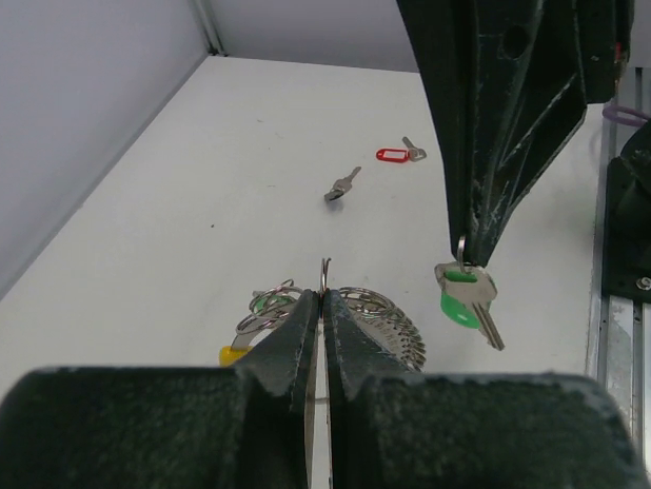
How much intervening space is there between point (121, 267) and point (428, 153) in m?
0.451

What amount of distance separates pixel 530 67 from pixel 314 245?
389 millimetres

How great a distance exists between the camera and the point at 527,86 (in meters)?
0.153

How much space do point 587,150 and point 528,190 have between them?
18.44 inches

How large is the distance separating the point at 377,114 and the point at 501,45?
540 millimetres

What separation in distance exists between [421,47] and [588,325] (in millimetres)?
390

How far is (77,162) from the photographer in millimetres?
647

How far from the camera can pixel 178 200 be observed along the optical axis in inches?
24.03

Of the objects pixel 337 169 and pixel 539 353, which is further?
pixel 337 169

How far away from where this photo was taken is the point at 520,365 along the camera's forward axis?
0.405m

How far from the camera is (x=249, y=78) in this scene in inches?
30.03

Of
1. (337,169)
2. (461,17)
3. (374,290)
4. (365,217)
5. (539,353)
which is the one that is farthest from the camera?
(337,169)

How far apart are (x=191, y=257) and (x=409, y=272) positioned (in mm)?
283

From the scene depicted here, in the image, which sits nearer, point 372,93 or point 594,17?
point 594,17

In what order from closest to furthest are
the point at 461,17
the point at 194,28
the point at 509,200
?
the point at 461,17 → the point at 509,200 → the point at 194,28

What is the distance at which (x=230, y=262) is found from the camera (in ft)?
1.743

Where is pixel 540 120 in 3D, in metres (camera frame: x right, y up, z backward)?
(0.081, 0.046, -0.154)

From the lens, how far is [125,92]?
27.61 inches

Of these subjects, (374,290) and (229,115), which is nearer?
(374,290)

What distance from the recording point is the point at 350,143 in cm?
62.0

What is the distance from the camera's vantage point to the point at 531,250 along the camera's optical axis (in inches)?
18.66

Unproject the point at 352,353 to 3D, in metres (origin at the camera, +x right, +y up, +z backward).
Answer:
(0.006, -0.023, -0.086)

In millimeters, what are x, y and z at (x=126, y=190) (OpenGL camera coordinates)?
(-311, 85, -642)
